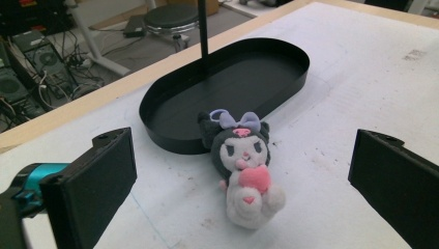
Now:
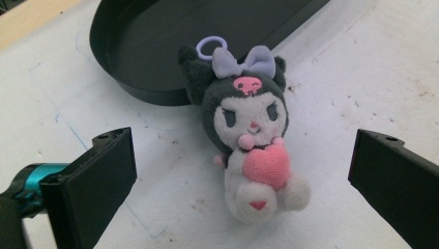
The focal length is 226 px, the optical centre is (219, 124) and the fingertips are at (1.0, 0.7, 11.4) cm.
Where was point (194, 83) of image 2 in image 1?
[207, 133]
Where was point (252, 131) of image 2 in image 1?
[244, 158]
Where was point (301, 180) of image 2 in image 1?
[278, 187]
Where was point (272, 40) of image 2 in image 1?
[260, 113]
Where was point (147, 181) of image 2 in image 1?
[167, 205]
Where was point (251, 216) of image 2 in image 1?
[244, 210]
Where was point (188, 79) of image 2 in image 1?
[204, 131]
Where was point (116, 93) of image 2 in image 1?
[149, 147]
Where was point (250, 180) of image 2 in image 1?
[243, 186]
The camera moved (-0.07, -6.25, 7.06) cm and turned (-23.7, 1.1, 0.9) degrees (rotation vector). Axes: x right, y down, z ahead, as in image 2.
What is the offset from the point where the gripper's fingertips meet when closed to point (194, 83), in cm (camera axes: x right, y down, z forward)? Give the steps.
Match in image 1: (207, 133)
Lens distortion: small
Without the rotation = (207, 133) rotated by (23.7, -1.1, -0.9) degrees = (201, 36)
Disparity in y = 36 − 83 = -47 px
Pixels from centre = 36 − 124 = -88 px
Depth = (focal length × move down − pixels from centre × move ahead) ÷ disparity = (226 × (-6.25) − (-88) × 7.06) ÷ (-47) = (-1412.5 − (-621.28)) ÷ (-47) = -791.22 ÷ (-47) = 16.8 cm
Right of the camera = (x − centre x) × depth ÷ focal length = (194 − 219) × 16.8 ÷ 226 = -1.9 cm
Down from the camera = (y − centre y) × depth ÷ focal length = (83 − 124) × 16.8 ÷ 226 = -3.0 cm
From the fingertips = (right, down, depth) − fingertips = (-1.9, -3.0, 16.8) − (1.0, 0.7, 11.4) = (-2.9, -3.7, 5.4) cm
Between the fingers? no
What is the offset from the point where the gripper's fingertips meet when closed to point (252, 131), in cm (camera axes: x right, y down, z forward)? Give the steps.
Match in image 1: (244, 158)
Lens distortion: small
Without the rotation = (244, 158) rotated by (23.7, -1.1, -0.9) degrees = (240, 62)
Disparity in y = 62 − 131 = -69 px
Pixels from centre = 62 − 124 = -62 px
Depth = (focal length × move down − pixels from centre × move ahead) ÷ disparity = (226 × (-6.25) − (-62) × 7.06) ÷ (-69) = (-1412.5 − (-437.72)) ÷ (-69) = -974.78 ÷ (-69) = 14.1 cm
Right of the camera = (x − centre x) × depth ÷ focal length = (252 − 219) × 14.1 ÷ 226 = 2.1 cm
Down from the camera = (y − centre y) × depth ÷ focal length = (131 − 124) × 14.1 ÷ 226 = 0.4 cm
From the fingertips = (right, down, depth) − fingertips = (2.1, 0.4, 14.1) − (1.0, 0.7, 11.4) = (1.1, -0.3, 2.7) cm
Between the fingers? no
